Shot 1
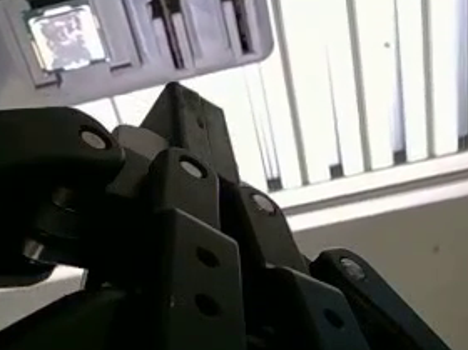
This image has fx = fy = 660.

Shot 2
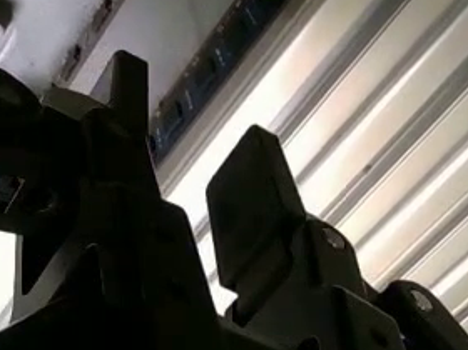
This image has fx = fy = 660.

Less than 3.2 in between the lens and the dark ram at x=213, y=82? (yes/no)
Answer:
No.
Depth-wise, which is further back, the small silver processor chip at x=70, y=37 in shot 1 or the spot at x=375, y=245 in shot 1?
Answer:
The spot at x=375, y=245 in shot 1 is the farther one.
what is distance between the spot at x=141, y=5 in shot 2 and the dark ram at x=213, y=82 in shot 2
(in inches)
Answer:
That's roughly 1.3 in.
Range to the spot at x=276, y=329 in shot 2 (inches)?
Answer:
Looks like 4.4 in.
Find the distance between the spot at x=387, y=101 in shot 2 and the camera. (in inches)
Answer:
Close to 9.1 in.
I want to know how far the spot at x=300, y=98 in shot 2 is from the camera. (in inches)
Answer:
The camera is 9.0 in from the spot at x=300, y=98 in shot 2.
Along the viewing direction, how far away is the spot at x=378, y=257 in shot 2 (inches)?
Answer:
10.6 in, roughly.
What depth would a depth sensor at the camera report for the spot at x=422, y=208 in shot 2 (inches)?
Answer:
Its depth is about 10.2 in.
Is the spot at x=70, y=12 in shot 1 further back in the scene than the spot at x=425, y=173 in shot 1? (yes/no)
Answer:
No.
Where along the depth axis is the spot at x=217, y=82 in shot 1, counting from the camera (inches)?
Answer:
14.9 in.
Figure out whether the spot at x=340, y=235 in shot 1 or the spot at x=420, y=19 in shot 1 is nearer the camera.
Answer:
The spot at x=420, y=19 in shot 1 is closer to the camera.
